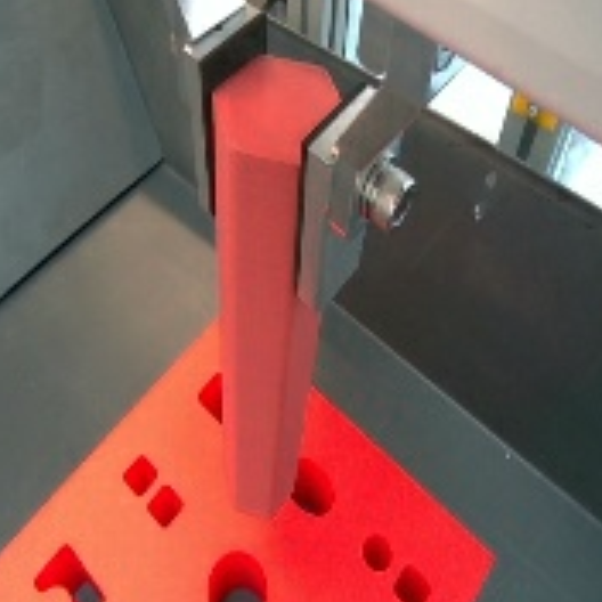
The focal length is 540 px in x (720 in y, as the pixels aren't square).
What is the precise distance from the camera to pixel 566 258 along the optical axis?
334 mm

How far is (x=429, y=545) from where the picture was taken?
0.329 m

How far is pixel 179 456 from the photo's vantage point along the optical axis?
0.346 meters

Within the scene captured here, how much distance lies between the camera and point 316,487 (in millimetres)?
365

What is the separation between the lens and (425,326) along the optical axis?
1.416 feet

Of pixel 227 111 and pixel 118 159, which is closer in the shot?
pixel 227 111

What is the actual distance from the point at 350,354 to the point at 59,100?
33.2cm

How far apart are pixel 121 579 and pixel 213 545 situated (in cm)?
5.7

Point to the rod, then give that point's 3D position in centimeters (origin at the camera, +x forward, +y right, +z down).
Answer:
(265, 347), at (16.0, -1.1, 1.0)

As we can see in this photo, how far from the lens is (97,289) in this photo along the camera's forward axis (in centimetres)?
48.2

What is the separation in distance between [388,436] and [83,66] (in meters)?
0.391

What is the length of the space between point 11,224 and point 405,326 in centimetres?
36.1

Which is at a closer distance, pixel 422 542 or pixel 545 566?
pixel 422 542

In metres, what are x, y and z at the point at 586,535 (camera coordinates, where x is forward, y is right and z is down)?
(0.394, 0.203, 0.126)

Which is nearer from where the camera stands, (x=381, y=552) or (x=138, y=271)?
(x=381, y=552)

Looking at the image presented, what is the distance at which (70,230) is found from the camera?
19.99 inches

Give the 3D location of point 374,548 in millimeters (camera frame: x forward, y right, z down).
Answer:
(335, 46, 117)

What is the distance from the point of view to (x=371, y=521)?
33.4cm
